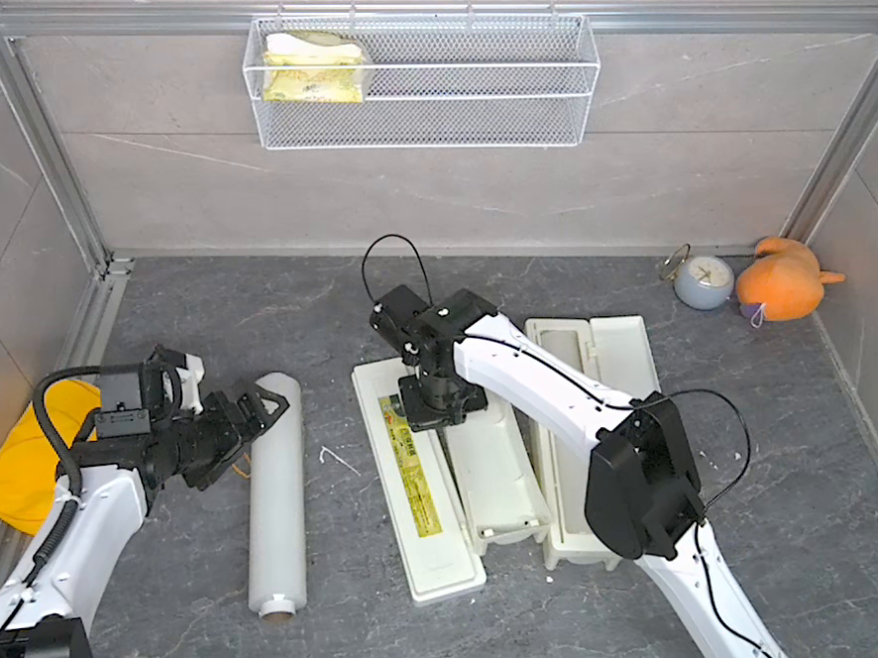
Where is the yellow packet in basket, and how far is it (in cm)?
(298, 66), 88.5 cm
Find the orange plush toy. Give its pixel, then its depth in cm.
(785, 276), 109.3 cm
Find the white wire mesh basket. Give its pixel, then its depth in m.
(353, 80), 0.884 m
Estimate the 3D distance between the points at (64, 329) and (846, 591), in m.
1.183
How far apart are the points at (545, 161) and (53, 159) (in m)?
0.748
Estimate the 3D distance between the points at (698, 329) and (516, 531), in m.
0.495
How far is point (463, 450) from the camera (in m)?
0.950
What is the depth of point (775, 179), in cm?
115.5
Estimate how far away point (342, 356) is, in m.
1.102
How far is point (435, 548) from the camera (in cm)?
87.7
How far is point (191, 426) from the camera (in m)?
0.757
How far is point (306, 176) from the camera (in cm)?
115.4
